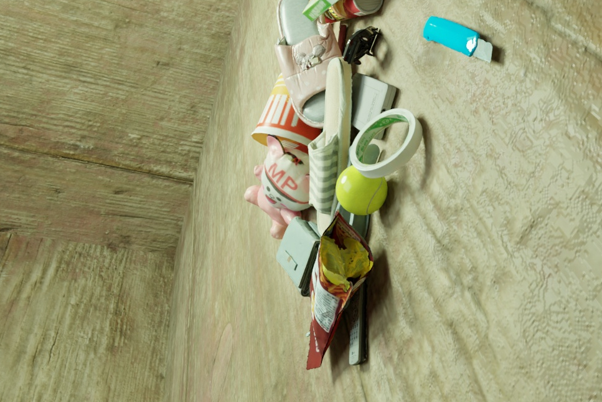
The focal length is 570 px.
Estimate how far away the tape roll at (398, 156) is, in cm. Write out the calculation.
Opposite edges: (356, 169), (416, 118)
Actual size across the view ~ 9.3 cm
Size in the image = sqrt((416 - 356)**2 + (169 - 118)**2) = 79 px
Distance from the camera = focal length * actual size / size in the image = 570 * 9.3 / 79 = 67.1 cm
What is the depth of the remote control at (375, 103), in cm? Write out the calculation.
Opposite edges: (359, 73), (359, 131)
Actual size across the view ~ 8.3 cm
Size in the image = 131 - 73 = 58 px
Distance from the camera = focal length * actual size / size in the image = 570 * 8.3 / 58 = 81.6 cm
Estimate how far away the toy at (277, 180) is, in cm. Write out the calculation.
Opposite edges: (275, 136), (275, 238)
Actual size across the view ~ 18.3 cm
Size in the image = 238 - 136 = 102 px
Distance from the camera = focal length * actual size / size in the image = 570 * 18.3 / 102 = 102.3 cm
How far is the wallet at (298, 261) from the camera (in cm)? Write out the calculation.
Opposite edges: (314, 223), (301, 294)
Actual size across the view ~ 11.8 cm
Size in the image = sqrt((314 - 301)**2 + (294 - 223)**2) = 72 px
Distance from the camera = focal length * actual size / size in the image = 570 * 11.8 / 72 = 93.4 cm
